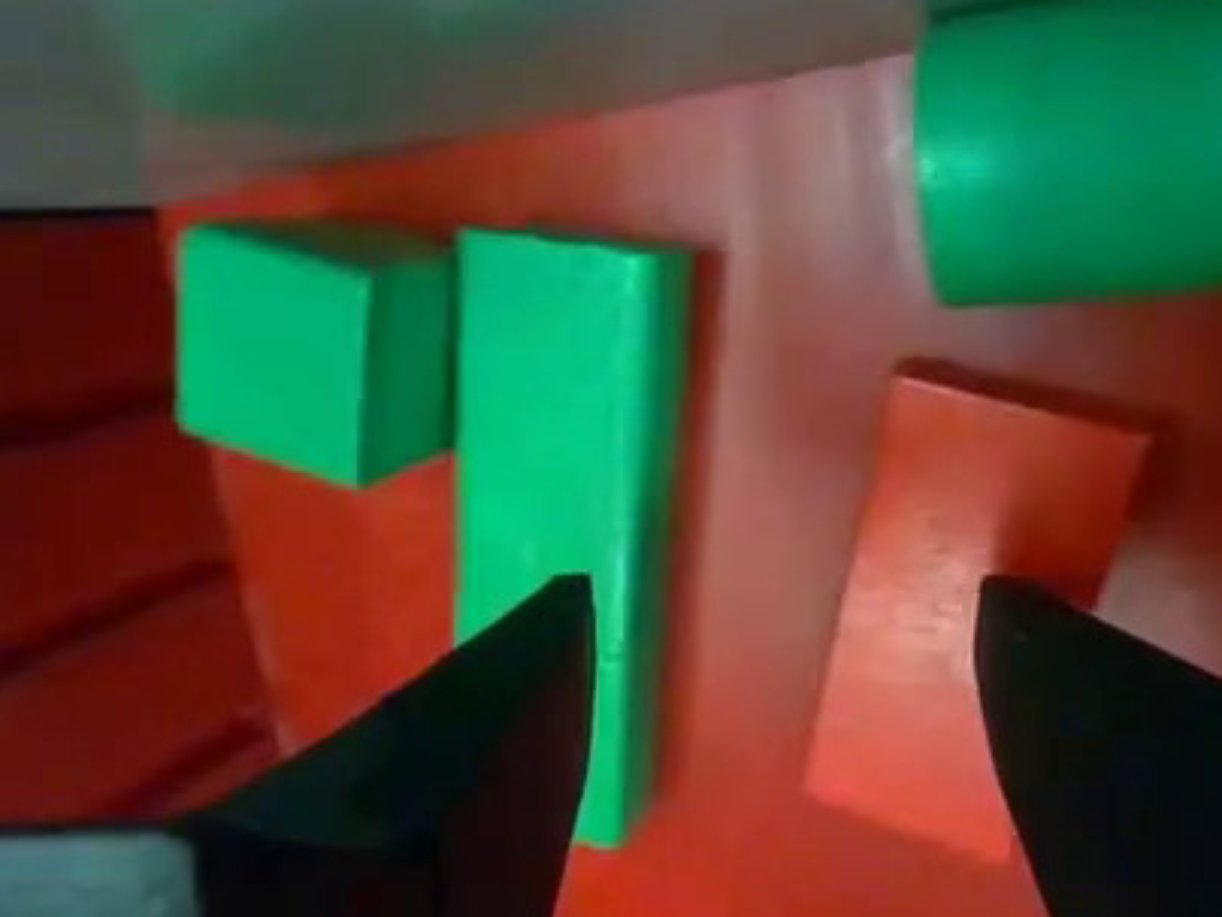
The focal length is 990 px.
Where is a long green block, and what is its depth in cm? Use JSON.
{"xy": [576, 304], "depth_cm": 13.1}
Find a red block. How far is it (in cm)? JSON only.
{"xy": [1005, 476], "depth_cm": 12.3}
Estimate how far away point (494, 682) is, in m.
0.08
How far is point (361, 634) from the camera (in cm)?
18.2
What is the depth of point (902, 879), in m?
0.15
